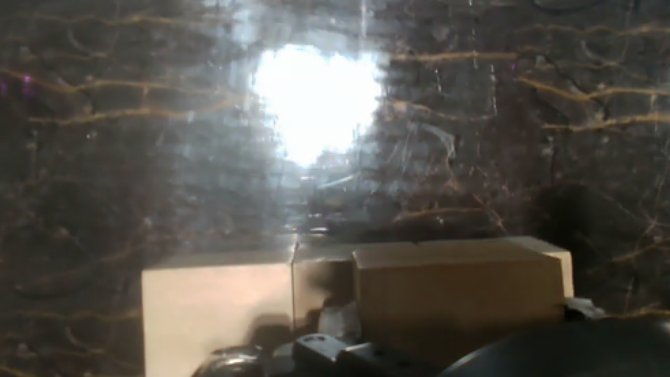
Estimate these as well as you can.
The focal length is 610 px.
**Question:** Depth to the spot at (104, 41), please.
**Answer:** 30.7 centimetres

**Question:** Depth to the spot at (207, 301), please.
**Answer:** 25.3 centimetres

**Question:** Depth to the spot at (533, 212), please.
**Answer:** 31.5 centimetres

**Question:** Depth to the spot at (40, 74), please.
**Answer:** 30.6 centimetres

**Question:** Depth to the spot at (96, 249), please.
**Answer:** 30.9 centimetres

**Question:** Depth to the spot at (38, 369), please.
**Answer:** 31.0 centimetres

